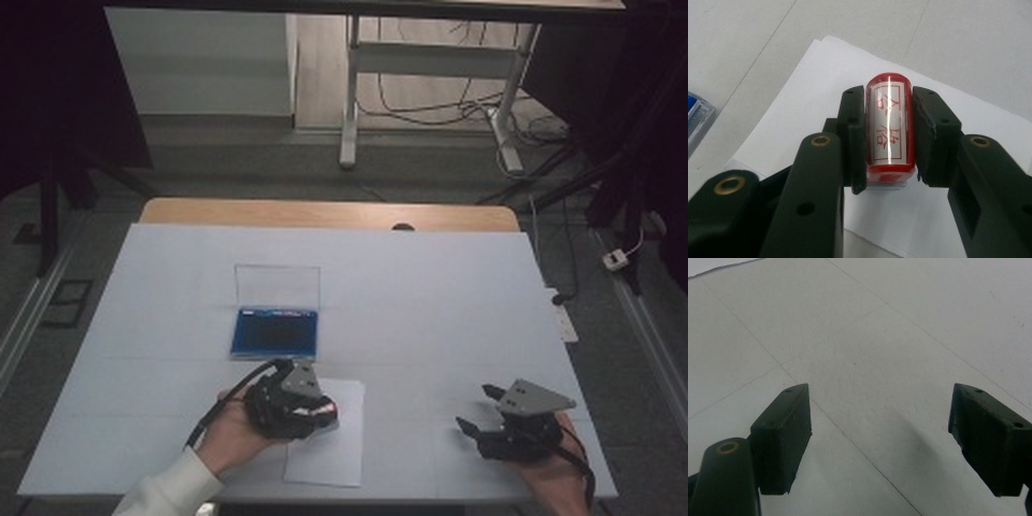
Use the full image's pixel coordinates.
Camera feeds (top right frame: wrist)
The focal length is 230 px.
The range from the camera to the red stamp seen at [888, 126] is 10 cm.
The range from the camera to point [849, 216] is 13 cm.
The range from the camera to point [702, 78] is 16 cm.
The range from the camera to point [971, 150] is 7 cm.
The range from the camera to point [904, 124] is 10 cm.
